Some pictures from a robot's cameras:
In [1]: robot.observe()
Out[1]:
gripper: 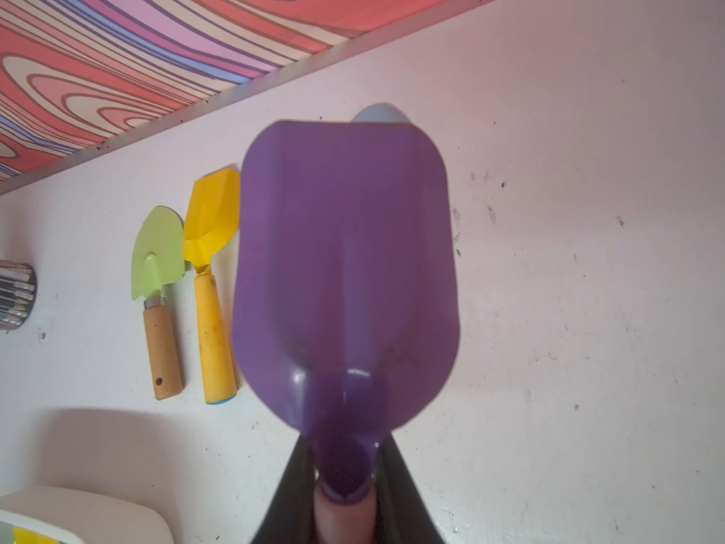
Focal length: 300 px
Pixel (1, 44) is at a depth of 10.6 in.
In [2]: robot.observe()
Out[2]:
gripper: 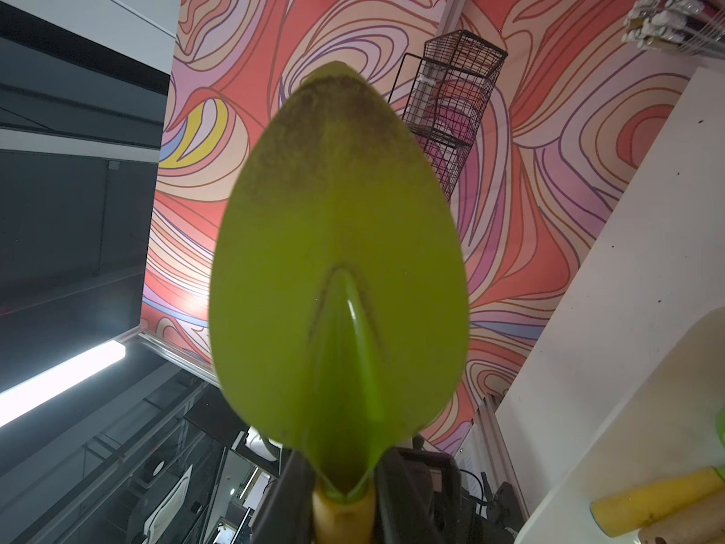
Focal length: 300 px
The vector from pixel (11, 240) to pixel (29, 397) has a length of 85.6 in.
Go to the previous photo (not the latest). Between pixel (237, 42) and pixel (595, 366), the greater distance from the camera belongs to pixel (237, 42).
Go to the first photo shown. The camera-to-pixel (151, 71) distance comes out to 12.3 in.
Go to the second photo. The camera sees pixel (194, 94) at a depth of 26.5 in.
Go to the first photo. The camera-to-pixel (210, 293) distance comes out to 10.1 in.
